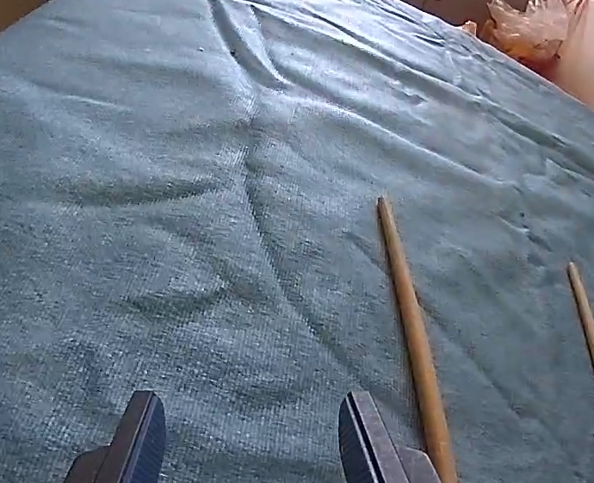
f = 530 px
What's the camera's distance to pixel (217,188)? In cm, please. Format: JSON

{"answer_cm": 20.6}

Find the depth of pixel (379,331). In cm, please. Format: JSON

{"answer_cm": 18.7}

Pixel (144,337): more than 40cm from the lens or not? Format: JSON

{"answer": false}

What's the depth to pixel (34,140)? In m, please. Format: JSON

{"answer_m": 0.184}

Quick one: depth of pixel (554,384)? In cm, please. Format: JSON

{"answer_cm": 20.6}

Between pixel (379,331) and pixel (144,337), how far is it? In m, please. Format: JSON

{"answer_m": 0.084}

